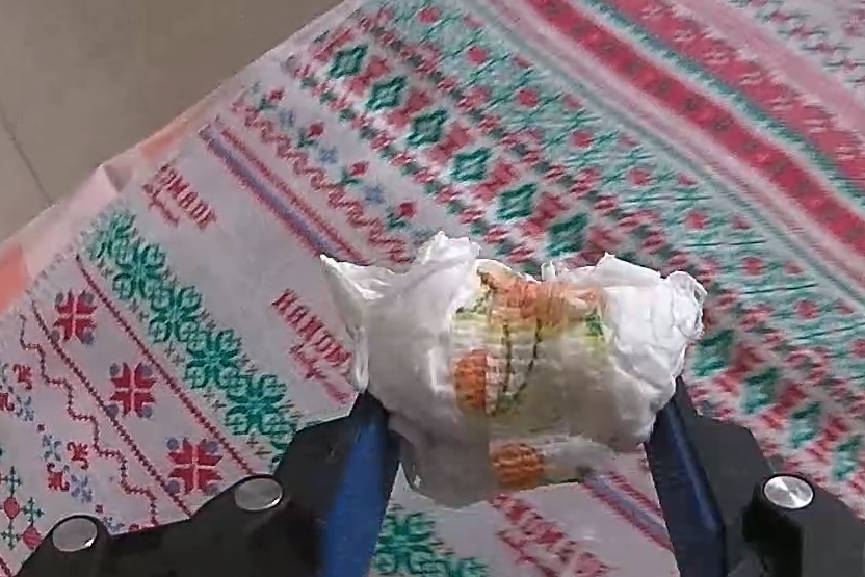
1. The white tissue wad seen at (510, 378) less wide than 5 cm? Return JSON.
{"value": true}
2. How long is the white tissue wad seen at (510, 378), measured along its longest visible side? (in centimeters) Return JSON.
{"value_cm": 6.0}
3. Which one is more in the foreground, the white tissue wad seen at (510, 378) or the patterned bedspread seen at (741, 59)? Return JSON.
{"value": "white tissue wad"}
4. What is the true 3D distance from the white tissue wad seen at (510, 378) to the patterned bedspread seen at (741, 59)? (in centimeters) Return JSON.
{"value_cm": 17.6}
